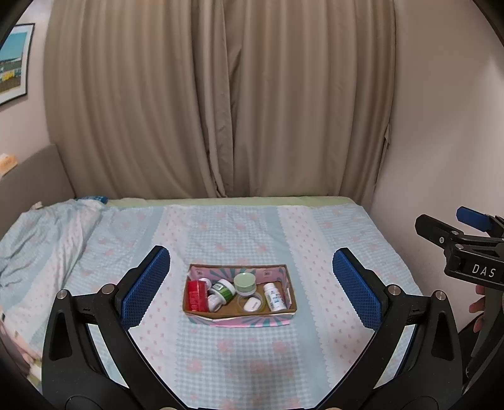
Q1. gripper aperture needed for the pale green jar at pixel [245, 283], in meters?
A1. 0.068 m wide.

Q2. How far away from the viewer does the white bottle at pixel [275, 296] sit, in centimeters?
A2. I'd estimate 53.5 cm.

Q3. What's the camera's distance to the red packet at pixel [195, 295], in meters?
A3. It's roughly 0.485 m from the lens.

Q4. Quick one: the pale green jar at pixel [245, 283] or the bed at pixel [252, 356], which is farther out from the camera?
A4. The pale green jar is the farther one.

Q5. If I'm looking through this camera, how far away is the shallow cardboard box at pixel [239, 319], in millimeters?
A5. 453 mm or so.

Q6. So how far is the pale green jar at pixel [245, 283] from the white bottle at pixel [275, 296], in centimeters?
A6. Estimated: 10.3 cm.

